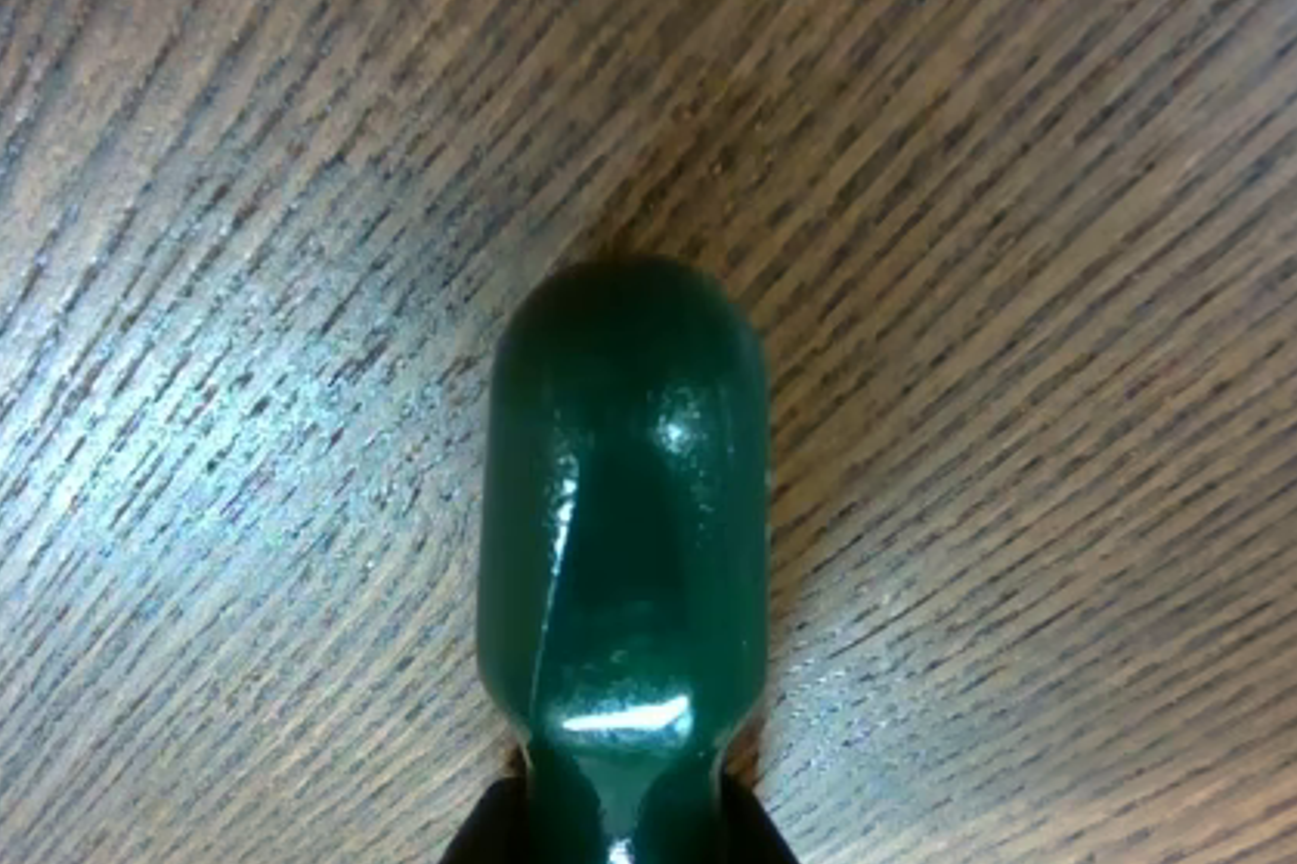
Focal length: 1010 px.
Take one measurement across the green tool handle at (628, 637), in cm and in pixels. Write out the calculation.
Real size: about 1.9 cm
Opposite edges: (478, 637), (766, 637)
Size in the image = 766 - 478 = 288 px
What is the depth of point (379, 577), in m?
0.09
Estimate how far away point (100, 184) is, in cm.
6.8
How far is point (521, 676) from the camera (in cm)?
6.5
